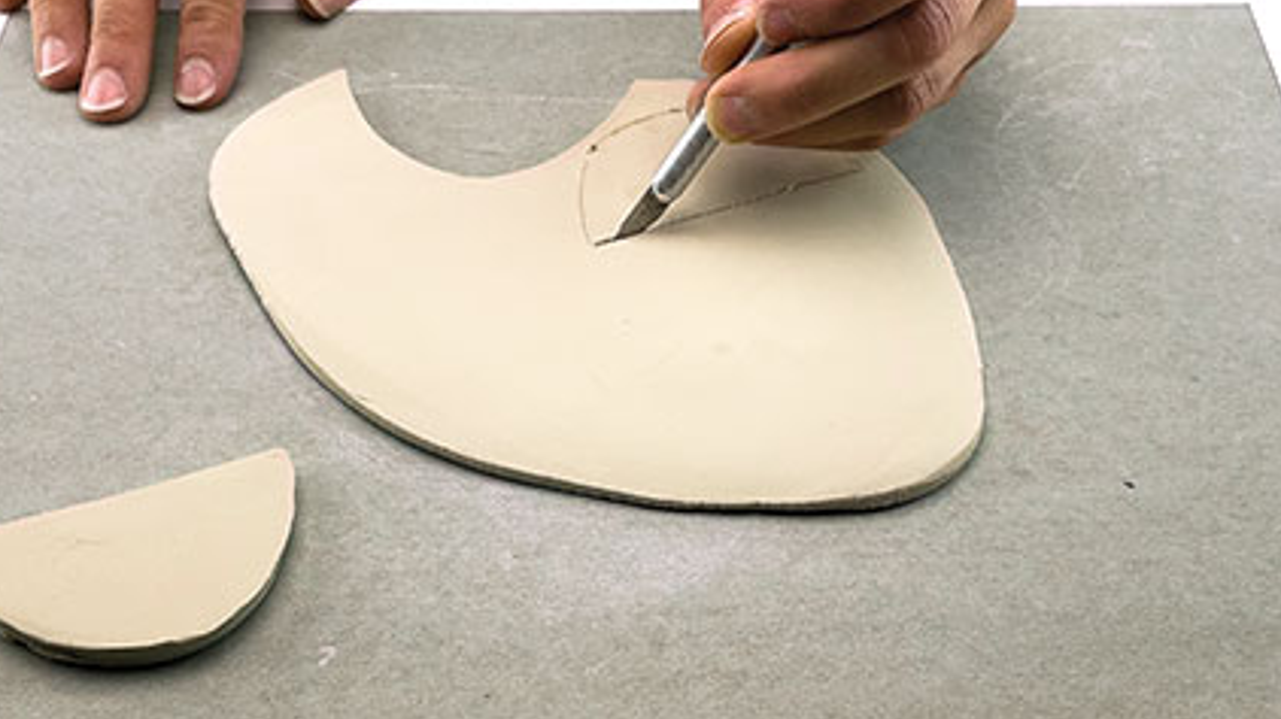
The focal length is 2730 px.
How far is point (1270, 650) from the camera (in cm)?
57.4
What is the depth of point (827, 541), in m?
0.595
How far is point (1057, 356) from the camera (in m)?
0.637
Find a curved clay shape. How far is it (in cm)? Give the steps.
Position in the image: (623, 329)
Opposite edges: (217, 219), (975, 383)
Size in pixels = sqrt((975 - 217)^2 + (383 - 219)^2) = 776 px
Physical size: about 17.9 cm
Distance = focal length * physical size / size in pixels = 2730 * 17.9 / 776 = 63.0 cm
